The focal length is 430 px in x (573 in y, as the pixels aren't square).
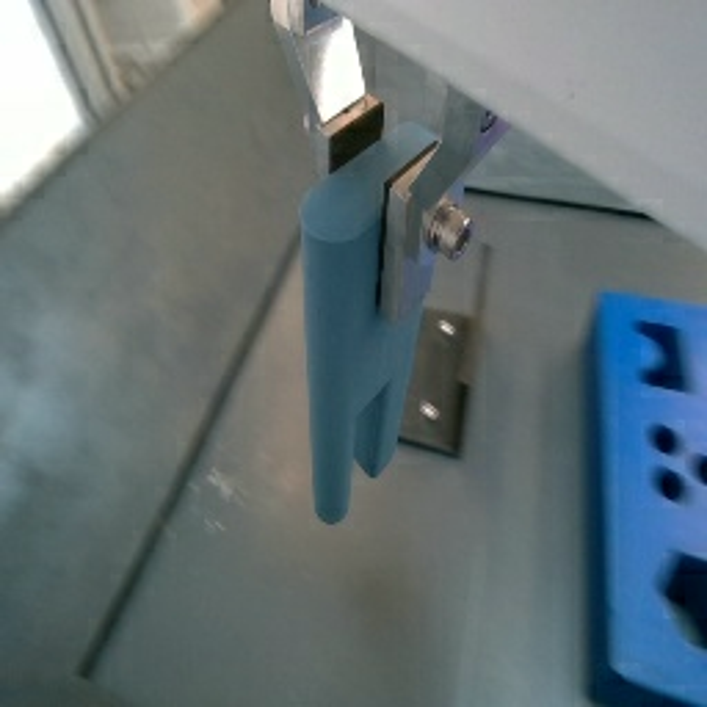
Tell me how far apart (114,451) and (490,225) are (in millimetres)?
425

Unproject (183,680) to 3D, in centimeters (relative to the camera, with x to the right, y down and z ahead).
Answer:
(-11.2, 16.8, 29.6)

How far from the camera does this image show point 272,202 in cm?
51.3

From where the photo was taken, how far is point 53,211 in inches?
14.47

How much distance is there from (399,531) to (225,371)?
0.20 m

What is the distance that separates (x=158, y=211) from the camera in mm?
424

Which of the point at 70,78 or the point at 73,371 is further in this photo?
the point at 70,78

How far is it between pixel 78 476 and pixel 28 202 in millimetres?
180

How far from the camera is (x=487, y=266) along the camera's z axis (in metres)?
0.47

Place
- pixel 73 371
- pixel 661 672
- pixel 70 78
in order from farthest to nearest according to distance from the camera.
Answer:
pixel 70 78 > pixel 73 371 > pixel 661 672

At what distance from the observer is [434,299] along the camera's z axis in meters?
0.45

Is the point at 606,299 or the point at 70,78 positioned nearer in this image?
the point at 606,299

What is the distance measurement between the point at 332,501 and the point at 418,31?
6.65 inches

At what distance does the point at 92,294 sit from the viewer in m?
0.37

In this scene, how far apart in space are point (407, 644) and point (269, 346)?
250mm

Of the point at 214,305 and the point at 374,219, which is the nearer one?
the point at 374,219

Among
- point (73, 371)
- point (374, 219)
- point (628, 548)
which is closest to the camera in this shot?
point (374, 219)

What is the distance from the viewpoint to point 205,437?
1.304ft

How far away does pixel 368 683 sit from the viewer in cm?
28.2

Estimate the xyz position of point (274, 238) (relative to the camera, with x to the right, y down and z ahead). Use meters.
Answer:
(-0.082, -0.102, 0.501)

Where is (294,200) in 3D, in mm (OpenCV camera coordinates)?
(-63, -145, 536)

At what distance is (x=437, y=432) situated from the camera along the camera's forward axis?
364 mm

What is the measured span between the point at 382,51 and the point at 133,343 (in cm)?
42.0
